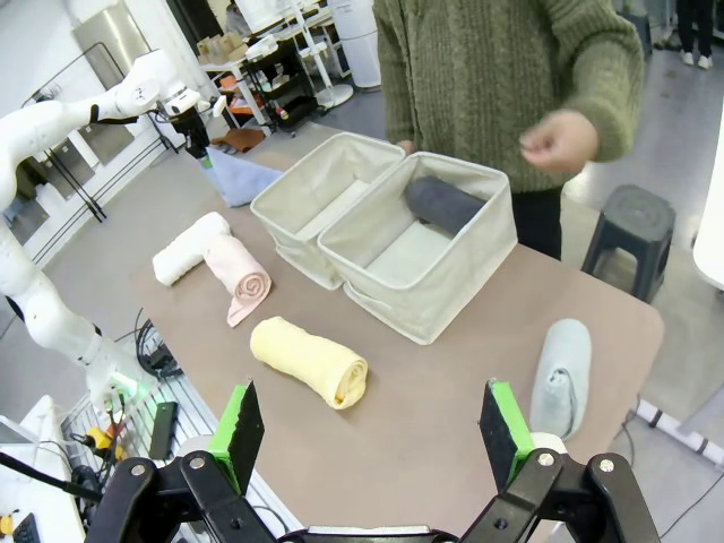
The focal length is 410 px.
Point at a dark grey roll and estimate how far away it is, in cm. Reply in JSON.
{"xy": [444, 206], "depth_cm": 71.8}
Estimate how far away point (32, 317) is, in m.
0.70
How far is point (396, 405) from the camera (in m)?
0.61
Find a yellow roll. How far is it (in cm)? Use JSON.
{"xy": [335, 372], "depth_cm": 57.4}
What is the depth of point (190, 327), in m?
0.85
